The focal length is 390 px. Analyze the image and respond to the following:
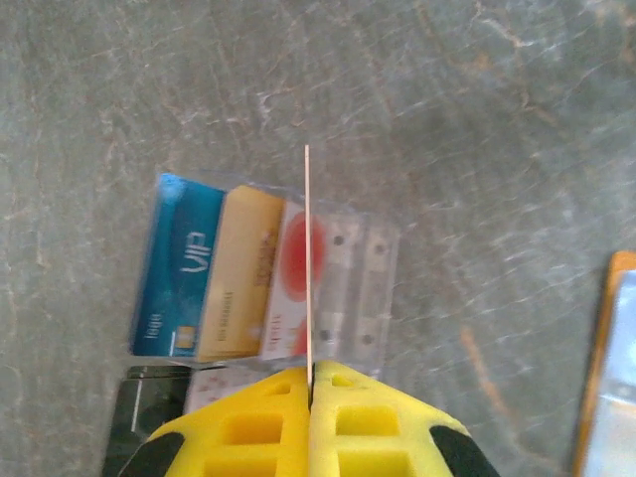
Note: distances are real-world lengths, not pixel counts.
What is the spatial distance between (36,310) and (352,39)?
35.6 cm

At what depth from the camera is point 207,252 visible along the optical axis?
20.6 centimetres

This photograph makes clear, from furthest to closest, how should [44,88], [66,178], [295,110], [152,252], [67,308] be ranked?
[44,88]
[66,178]
[67,308]
[295,110]
[152,252]

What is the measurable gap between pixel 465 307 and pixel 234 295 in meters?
0.149

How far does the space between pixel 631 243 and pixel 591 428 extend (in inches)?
4.35

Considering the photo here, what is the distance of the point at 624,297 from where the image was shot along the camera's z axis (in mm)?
222

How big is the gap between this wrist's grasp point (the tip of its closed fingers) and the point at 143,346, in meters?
0.125

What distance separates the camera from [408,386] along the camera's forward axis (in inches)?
9.95

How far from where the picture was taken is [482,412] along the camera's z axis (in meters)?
0.239

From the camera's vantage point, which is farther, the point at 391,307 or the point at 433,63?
the point at 433,63

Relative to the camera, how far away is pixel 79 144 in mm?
362

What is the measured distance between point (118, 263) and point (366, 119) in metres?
0.234

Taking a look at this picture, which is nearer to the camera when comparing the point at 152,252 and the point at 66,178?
the point at 152,252

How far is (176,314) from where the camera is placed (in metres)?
0.196

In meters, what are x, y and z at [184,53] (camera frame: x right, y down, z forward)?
(-0.115, -0.166, 0.347)

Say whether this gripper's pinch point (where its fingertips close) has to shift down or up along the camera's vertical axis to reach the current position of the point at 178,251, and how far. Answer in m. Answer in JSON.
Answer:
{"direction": "up", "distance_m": 0.028}

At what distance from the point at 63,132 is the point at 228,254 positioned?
11.13 inches

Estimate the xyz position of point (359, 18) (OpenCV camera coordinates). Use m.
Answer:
(0.036, -0.174, 0.306)

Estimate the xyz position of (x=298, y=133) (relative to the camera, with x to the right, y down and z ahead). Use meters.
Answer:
(-0.011, -0.082, 0.303)

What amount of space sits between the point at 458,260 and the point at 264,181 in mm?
153

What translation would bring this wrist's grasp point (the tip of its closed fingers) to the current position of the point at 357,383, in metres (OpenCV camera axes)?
(0.008, -0.005, -0.014)

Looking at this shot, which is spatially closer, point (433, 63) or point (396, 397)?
point (396, 397)

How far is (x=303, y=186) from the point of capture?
0.295m

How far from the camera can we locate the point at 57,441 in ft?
1.036

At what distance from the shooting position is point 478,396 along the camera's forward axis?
0.241 metres

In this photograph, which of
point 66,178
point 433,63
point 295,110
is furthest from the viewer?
point 66,178

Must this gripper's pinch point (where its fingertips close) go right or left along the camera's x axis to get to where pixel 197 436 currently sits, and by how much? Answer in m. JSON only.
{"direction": "left", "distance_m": 0.019}
